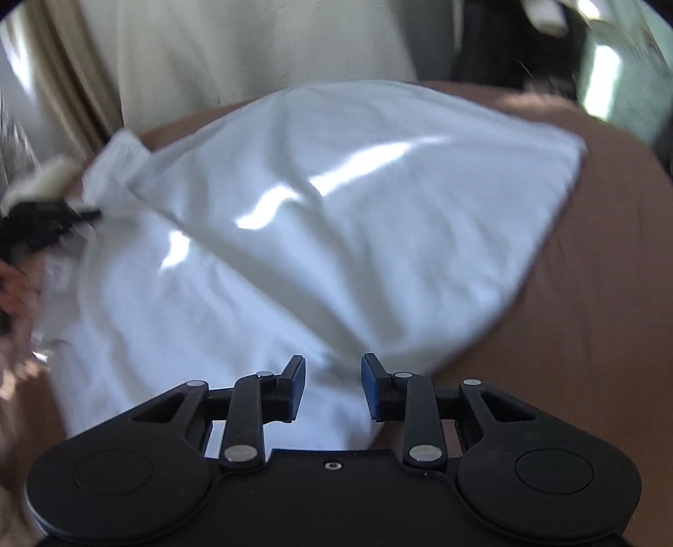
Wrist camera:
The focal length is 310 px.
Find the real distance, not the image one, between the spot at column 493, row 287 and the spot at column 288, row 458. 15.2 centimeters
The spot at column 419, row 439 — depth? 6.2 centimeters
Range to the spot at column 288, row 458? 5.7 centimeters
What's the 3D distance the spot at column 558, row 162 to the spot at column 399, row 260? 19.3 centimeters
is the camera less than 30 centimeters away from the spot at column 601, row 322 Yes
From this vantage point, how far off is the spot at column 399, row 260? 19.1 centimeters
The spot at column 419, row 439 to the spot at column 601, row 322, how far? 16.3 centimeters
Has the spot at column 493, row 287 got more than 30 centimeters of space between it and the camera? No
